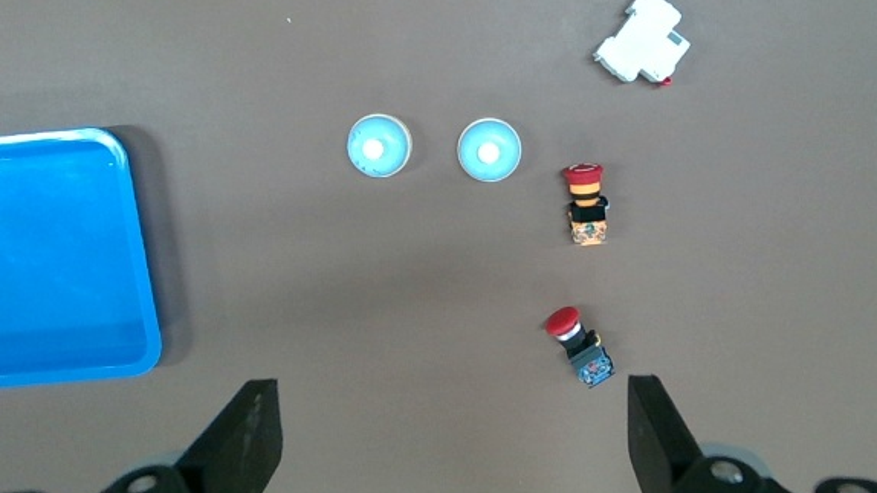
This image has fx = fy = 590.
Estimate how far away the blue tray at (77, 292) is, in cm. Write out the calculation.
Physical span: about 25.8 cm
Edges: (62, 132), (82, 378)
Apparent span = sqrt((82 - 62)^2 + (378 - 132)^2) = 247 px
Depth = focal length * physical span / apparent span = 590 * 25.8 / 247 = 61.6 cm
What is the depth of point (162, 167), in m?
0.61
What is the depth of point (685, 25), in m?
0.58
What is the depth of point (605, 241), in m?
0.61
